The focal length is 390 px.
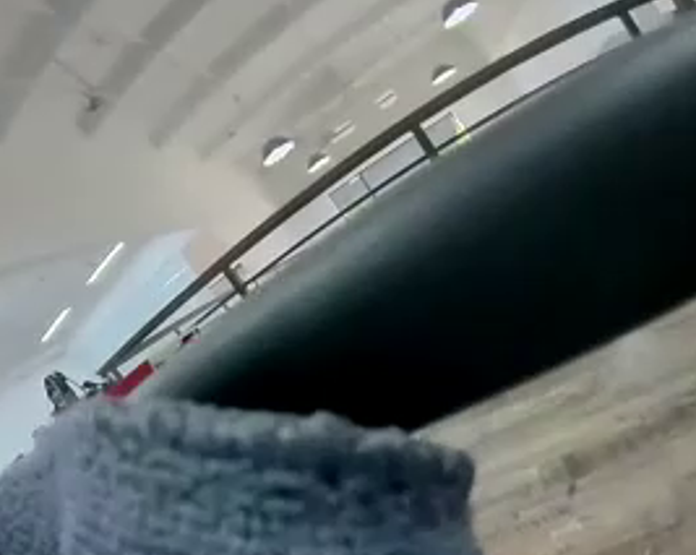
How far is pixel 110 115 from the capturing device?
412.7cm

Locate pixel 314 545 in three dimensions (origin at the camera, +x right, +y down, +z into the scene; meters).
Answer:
(-0.003, 0.034, 0.042)

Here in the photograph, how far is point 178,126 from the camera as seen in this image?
4.983 m

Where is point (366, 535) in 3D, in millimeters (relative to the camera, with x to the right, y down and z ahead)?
(4, 33, 44)

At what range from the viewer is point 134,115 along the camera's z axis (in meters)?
4.387

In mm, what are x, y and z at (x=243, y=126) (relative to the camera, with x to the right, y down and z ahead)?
(-1368, -2165, 5579)

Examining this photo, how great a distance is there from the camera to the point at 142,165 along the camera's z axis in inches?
198.69

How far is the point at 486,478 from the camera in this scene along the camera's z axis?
0.889 metres

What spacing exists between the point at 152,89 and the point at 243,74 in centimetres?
115.6

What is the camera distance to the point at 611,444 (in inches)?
31.40

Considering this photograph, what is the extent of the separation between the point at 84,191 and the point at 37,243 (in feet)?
3.610

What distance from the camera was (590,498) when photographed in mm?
679

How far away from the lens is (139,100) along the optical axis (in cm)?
424.5

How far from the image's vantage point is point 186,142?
207.03 inches
